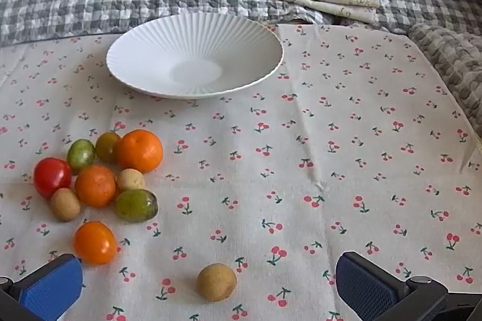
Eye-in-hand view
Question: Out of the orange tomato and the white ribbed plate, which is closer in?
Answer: The orange tomato

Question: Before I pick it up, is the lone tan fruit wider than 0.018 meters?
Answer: Yes

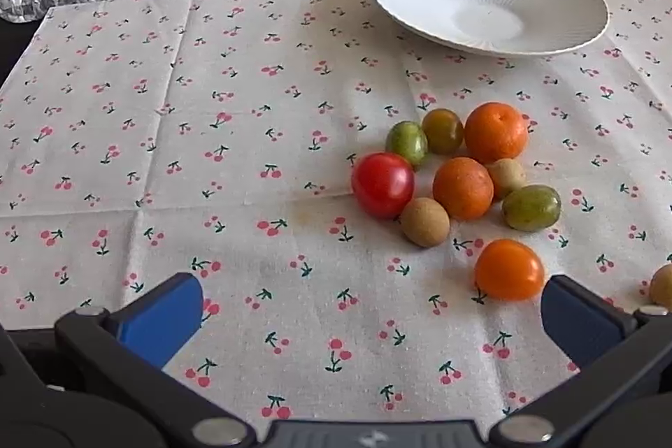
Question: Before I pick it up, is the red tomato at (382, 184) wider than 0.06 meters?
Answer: No

